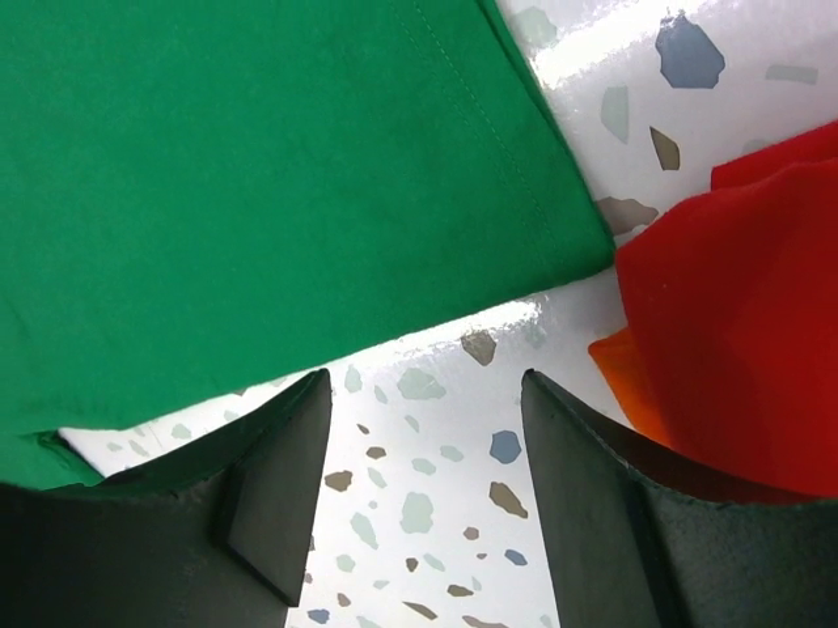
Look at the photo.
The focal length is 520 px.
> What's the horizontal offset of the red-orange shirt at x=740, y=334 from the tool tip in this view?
right 6.3 centimetres
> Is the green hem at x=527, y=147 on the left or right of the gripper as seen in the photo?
right
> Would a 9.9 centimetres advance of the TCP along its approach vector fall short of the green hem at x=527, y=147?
no
